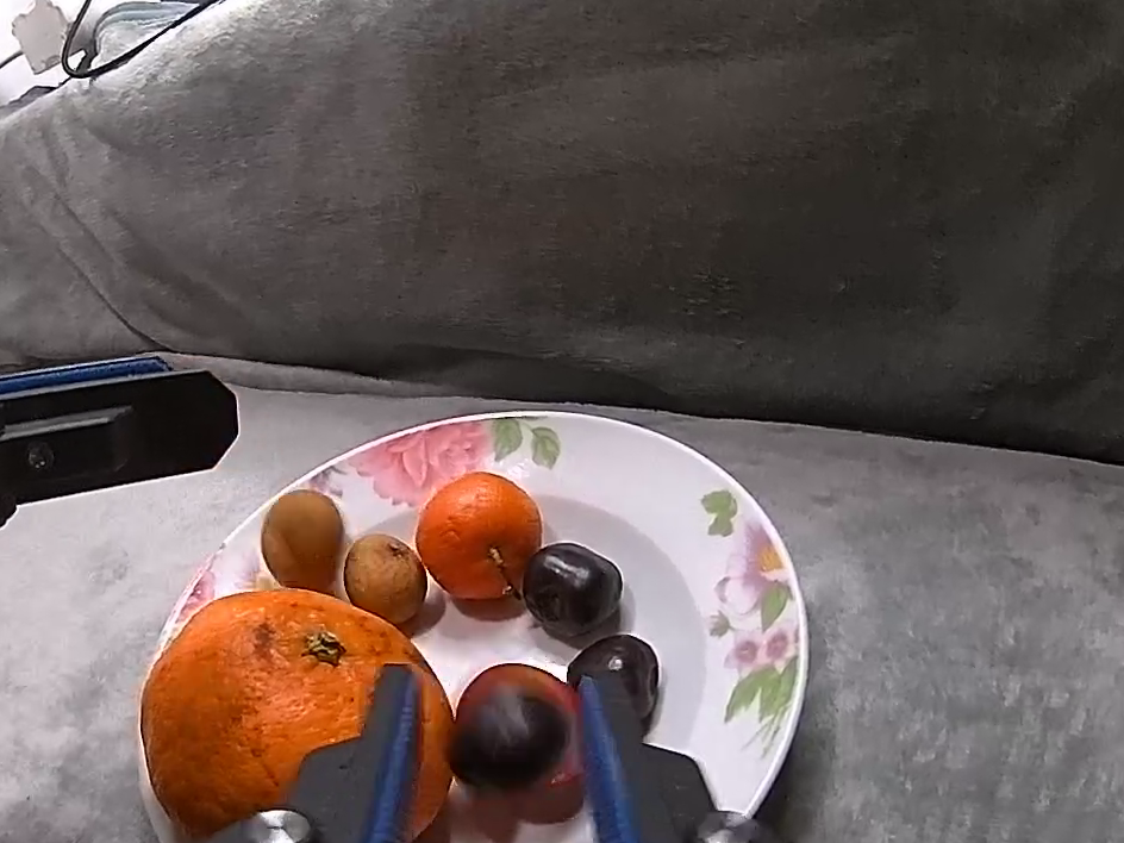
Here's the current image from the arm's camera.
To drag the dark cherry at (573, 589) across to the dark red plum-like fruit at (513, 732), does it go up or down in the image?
down

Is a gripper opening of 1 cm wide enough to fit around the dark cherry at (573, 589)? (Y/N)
N

